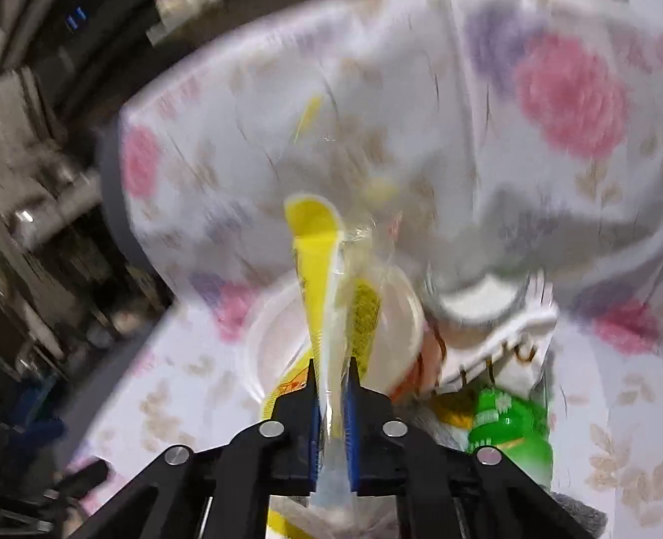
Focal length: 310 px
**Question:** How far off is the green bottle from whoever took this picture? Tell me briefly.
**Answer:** Seen from the camera, the green bottle lies at a depth of 5.8 inches.

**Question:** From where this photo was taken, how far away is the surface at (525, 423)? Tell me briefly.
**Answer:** The depth of the surface at (525, 423) is 5.7 inches.

